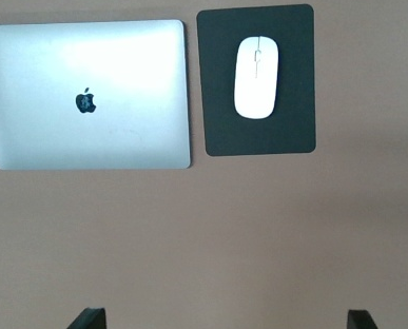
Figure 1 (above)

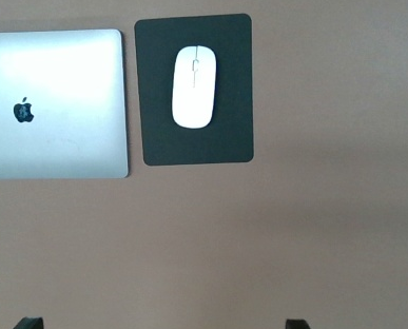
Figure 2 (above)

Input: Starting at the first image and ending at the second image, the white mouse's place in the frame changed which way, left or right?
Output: Left.
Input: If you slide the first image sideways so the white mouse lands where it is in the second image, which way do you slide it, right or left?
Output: Left.
